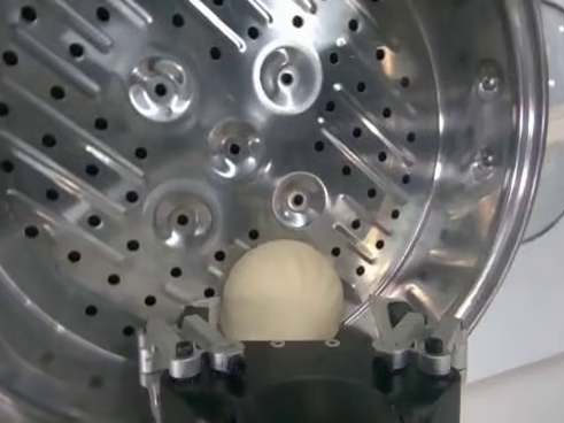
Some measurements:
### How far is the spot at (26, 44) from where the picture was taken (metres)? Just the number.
0.186

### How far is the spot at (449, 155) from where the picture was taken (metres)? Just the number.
0.250

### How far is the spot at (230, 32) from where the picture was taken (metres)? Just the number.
0.213

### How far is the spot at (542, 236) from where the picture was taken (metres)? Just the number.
0.499

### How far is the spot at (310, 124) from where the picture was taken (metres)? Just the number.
0.235

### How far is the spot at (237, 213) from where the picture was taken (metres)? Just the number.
0.232

